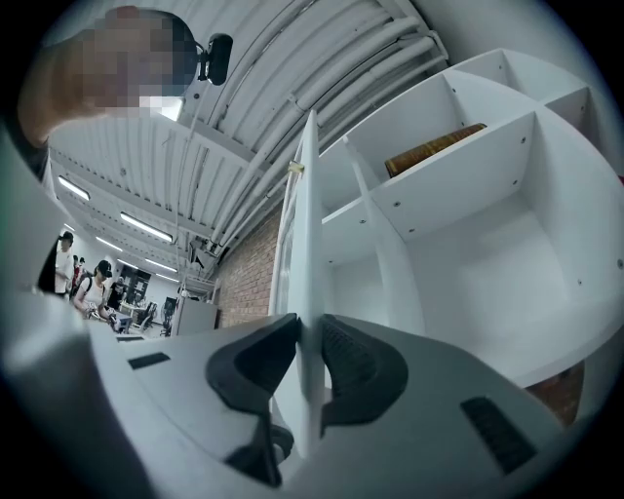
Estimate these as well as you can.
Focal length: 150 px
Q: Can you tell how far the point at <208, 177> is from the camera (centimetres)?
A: The point at <208, 177> sits about 163.3 centimetres away.
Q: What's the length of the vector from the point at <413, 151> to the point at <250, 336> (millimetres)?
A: 347 millimetres
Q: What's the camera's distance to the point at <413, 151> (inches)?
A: Looks like 8.4 inches.
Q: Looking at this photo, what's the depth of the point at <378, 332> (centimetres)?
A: About 7.4 centimetres.
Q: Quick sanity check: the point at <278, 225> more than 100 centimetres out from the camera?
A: Yes
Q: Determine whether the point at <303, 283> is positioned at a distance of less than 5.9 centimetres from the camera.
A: No
